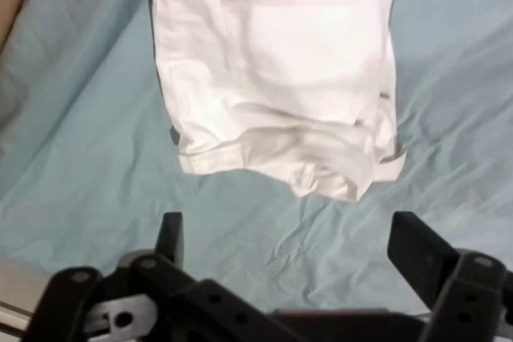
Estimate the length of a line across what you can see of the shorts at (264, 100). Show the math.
Actual size ~ 26.7 cm
Endpoints: (164, 100), (395, 100)
Size in pixels = 395 - 164 = 231 px
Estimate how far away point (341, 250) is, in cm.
70.2
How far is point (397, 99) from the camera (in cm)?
46.5
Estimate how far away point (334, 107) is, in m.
0.39
